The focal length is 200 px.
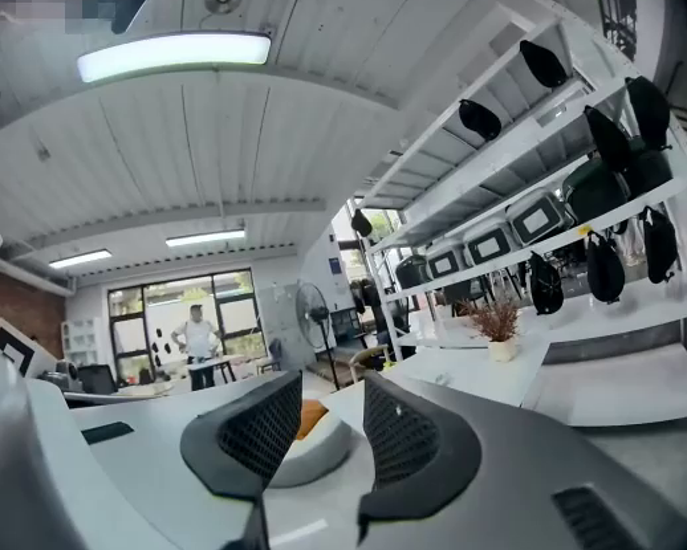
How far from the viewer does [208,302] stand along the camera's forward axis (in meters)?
3.848

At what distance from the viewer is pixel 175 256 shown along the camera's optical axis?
11.137ft

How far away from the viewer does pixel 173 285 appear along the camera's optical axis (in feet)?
11.689

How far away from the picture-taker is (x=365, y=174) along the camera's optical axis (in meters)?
2.434

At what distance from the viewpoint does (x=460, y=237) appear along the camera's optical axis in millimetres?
1223

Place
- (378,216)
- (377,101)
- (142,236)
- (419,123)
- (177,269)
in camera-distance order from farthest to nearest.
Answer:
(378,216), (177,269), (419,123), (142,236), (377,101)

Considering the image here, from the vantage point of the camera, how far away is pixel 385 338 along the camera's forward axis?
2.039 metres

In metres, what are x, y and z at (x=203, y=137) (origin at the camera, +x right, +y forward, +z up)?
(-1.336, 1.446, 1.357)

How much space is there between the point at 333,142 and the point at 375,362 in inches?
98.37

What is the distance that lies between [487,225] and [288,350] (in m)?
3.792

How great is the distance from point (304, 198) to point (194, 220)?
1.700 metres

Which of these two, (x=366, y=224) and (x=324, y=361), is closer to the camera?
(x=366, y=224)

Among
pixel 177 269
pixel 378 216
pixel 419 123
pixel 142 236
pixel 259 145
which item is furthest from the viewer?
pixel 378 216

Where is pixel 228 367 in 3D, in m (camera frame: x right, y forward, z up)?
(-1.503, 2.260, -1.242)

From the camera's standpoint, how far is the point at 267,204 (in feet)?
9.222

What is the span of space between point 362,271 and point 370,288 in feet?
3.812

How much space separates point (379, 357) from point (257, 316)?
10.676 feet

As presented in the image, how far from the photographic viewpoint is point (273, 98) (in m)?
1.365

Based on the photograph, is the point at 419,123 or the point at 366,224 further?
the point at 419,123

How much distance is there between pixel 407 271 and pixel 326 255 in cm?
388.2

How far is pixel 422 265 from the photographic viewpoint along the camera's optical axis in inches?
58.47

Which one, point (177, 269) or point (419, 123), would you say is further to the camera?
point (177, 269)

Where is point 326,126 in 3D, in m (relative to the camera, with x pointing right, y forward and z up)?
(-0.155, 1.859, 1.603)
